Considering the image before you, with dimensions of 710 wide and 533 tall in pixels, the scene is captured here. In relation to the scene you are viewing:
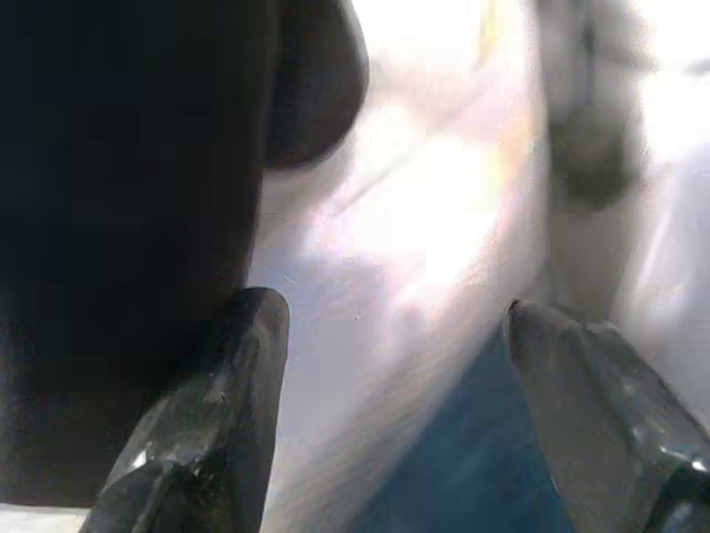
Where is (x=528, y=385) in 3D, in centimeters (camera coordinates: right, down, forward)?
(3.5, 2.5, 9.4)

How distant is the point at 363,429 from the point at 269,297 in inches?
7.35

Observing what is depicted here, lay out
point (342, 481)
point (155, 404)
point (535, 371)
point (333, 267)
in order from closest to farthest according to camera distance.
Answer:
point (155, 404) < point (535, 371) < point (333, 267) < point (342, 481)

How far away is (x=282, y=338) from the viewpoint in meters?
0.09

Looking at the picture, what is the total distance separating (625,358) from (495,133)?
0.24 metres

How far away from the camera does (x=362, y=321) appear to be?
0.751 feet

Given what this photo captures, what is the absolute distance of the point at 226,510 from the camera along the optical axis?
0.06 metres

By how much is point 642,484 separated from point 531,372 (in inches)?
1.37

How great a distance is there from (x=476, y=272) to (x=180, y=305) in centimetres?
24.3

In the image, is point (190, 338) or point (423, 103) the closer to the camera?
point (190, 338)

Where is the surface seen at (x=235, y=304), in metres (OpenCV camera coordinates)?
(-0.022, 0.007, 0.082)

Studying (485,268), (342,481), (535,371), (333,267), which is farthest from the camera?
(485,268)

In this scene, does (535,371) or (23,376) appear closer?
(23,376)

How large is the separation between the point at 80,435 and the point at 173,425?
2.5cm

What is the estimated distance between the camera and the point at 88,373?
0.224 ft

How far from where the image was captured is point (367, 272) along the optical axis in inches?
8.87

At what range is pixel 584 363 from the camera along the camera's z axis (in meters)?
0.07

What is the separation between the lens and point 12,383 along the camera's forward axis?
2.62 inches

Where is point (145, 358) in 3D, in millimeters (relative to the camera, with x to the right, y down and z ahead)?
(-34, 15, 72)

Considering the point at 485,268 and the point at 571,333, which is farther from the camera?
the point at 485,268

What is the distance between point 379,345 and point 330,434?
53mm

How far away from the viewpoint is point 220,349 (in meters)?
0.07

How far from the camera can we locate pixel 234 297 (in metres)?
0.09
